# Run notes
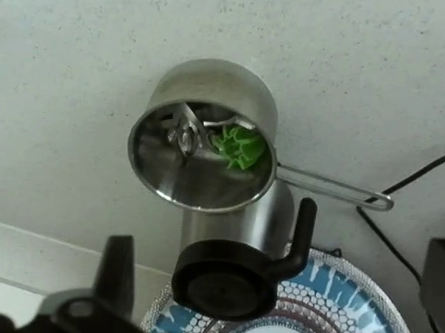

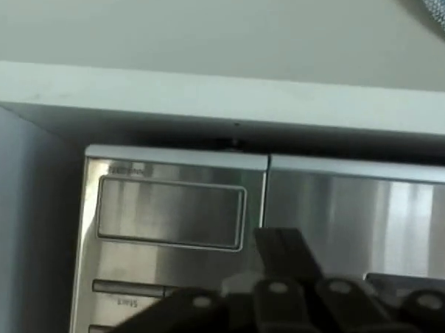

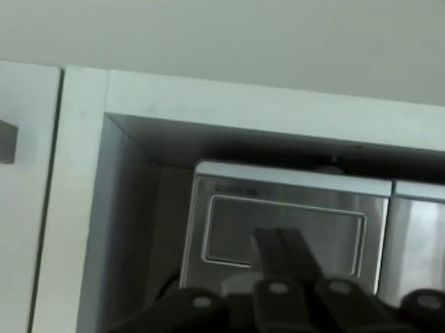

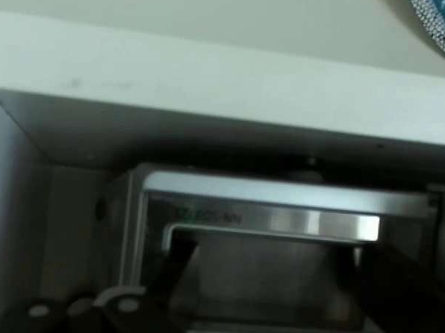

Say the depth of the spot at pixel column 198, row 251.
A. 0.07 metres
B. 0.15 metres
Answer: B
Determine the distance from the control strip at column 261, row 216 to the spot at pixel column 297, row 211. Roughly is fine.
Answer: 0.01 metres
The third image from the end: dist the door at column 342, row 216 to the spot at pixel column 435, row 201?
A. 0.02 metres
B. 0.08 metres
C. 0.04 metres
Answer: C
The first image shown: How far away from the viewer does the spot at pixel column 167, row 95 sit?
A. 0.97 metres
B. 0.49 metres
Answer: B
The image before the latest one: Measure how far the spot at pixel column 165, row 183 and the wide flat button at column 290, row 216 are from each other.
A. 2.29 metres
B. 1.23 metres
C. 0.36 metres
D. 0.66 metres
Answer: C
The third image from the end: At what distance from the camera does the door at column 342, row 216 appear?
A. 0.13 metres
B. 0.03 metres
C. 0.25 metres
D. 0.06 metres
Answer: C
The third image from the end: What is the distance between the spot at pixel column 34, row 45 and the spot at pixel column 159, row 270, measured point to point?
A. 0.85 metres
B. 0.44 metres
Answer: B
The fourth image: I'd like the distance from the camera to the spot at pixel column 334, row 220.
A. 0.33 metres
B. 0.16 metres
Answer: B
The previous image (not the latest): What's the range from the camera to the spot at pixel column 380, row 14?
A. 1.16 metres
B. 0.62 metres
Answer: B
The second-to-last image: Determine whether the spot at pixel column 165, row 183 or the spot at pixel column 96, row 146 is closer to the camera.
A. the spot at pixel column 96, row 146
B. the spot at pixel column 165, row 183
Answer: A
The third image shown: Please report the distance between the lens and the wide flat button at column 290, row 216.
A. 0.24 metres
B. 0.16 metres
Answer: A
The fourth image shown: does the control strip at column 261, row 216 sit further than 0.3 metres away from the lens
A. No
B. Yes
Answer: A
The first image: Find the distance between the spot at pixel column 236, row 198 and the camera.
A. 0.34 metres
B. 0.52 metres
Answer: B
